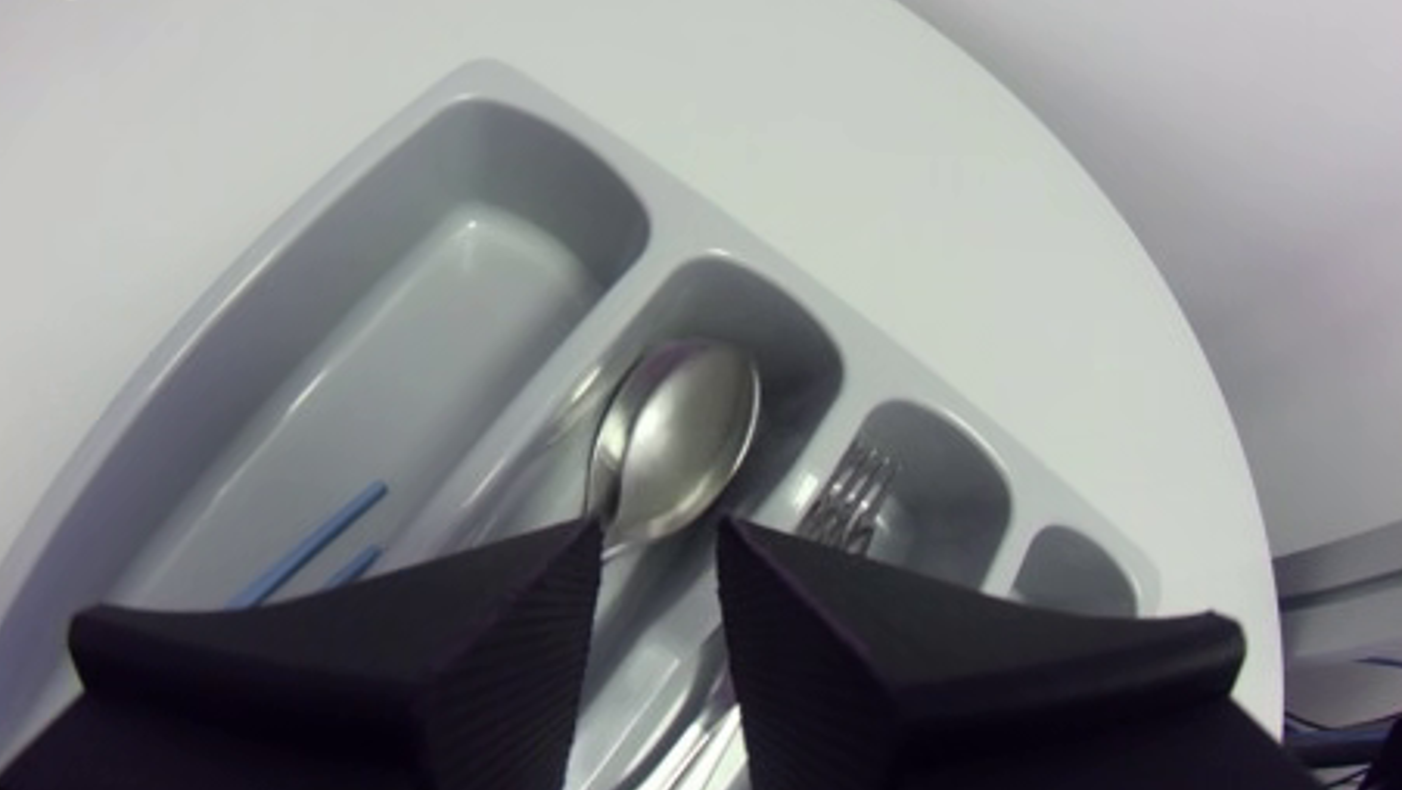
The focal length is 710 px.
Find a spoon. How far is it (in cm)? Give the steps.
Position in the image: (673, 430)
Opposite edges: (615, 555), (721, 343)
Apparent size = √((721 − 615)² + (555 − 343)²) = 237 px
Actual size ≈ 6.9 cm
Distance = focal length × actual size / apparent size = 710 × 6.9 / 237 = 20.7 cm
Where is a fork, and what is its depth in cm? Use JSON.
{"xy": [853, 483], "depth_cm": 21.0}
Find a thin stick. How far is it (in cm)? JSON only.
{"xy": [309, 545], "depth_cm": 18.9}
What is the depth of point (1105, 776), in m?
0.037
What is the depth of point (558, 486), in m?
0.210
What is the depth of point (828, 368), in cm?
19.3
